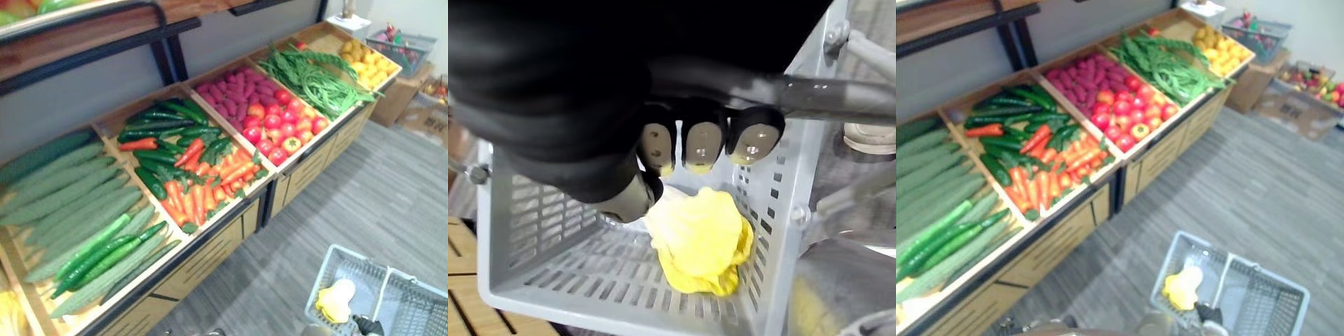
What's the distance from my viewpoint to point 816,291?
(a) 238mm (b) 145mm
b
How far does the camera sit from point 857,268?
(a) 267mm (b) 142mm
b
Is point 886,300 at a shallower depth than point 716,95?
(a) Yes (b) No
b
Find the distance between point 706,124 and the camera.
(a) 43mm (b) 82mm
b
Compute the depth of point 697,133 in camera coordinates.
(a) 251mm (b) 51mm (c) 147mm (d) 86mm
d
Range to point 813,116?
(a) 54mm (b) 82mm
b
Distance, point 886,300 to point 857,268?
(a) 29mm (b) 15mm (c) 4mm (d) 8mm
a
